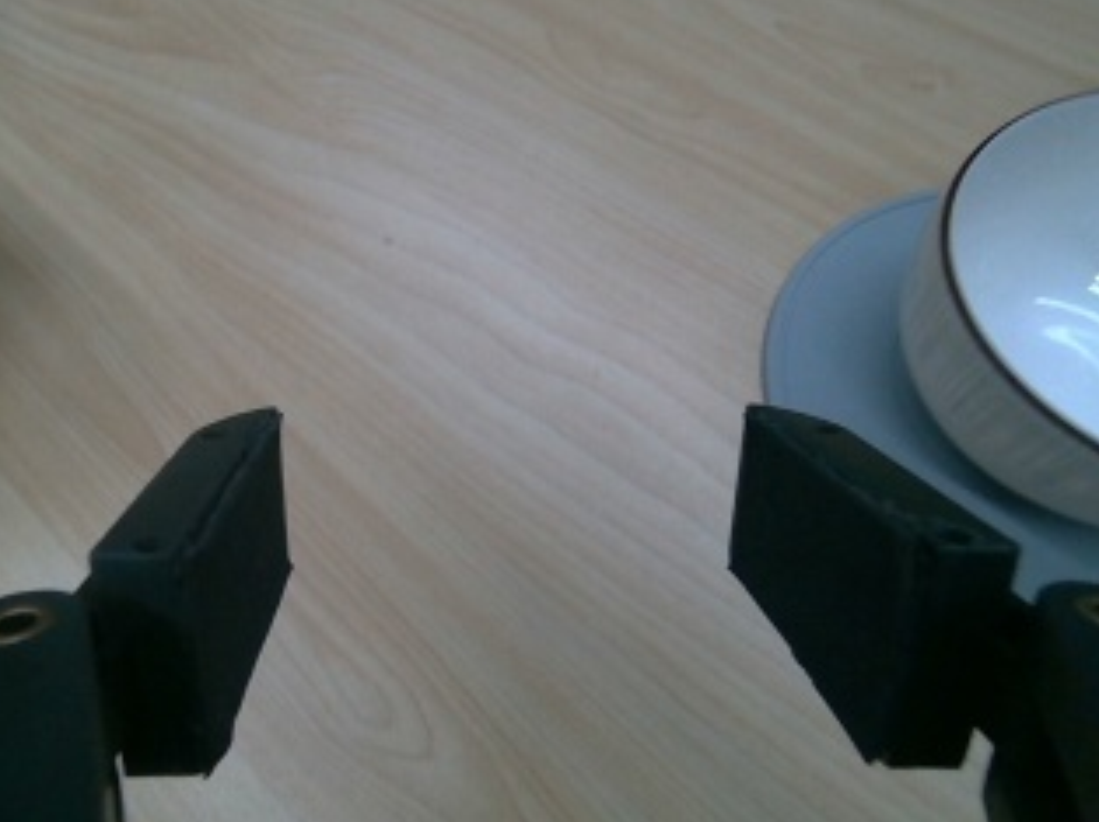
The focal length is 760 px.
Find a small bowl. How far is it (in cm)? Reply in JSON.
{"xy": [1048, 281], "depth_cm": 18.0}
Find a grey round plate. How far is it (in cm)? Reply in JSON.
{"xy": [838, 379], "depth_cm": 24.1}
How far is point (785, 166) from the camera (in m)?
0.282
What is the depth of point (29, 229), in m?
0.301
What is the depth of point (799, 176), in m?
0.280
